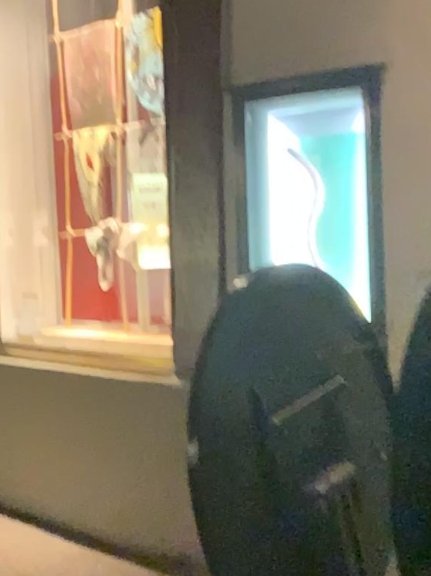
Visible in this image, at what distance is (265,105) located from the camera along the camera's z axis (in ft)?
14.1

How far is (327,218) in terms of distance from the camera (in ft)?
13.7

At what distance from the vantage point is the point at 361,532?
3340 millimetres

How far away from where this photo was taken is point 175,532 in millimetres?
4665

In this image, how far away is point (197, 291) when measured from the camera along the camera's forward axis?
4.54 metres

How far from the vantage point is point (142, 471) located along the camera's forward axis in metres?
4.80

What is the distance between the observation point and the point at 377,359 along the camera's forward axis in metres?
3.62

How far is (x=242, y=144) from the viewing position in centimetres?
442
